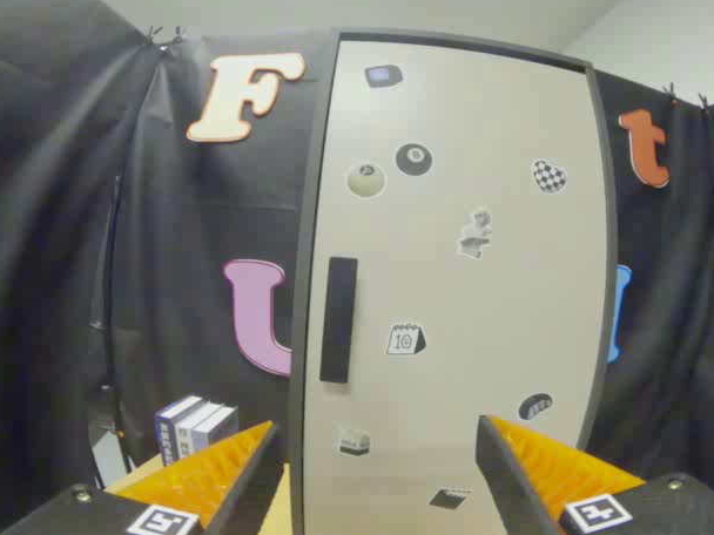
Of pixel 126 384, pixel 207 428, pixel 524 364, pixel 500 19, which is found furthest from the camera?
pixel 500 19

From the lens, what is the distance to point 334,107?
0.42 meters

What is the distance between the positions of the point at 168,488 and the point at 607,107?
1299 mm

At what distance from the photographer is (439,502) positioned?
1.302ft

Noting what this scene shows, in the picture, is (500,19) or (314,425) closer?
(314,425)

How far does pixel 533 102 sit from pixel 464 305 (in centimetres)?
30.9

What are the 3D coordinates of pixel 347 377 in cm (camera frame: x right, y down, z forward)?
(-1.2, 13.3, 39.3)

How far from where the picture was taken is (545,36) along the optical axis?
1479 millimetres

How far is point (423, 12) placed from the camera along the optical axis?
1.46 metres

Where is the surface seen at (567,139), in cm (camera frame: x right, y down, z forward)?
(26.2, -18.8, 40.7)

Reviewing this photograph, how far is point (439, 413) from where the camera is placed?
1.314ft

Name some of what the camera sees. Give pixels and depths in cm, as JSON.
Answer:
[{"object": "dark vertical handle", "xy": [338, 319], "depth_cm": 39.6}, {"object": "cabinet", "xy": [458, 296], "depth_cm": 40.4}]

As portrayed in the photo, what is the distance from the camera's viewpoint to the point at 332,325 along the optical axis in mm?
397

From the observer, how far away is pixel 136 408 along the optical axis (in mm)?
867

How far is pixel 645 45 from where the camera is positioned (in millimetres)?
851

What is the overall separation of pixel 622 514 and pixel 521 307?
361mm

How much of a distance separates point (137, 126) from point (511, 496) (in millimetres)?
1193

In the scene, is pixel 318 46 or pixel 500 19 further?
pixel 500 19
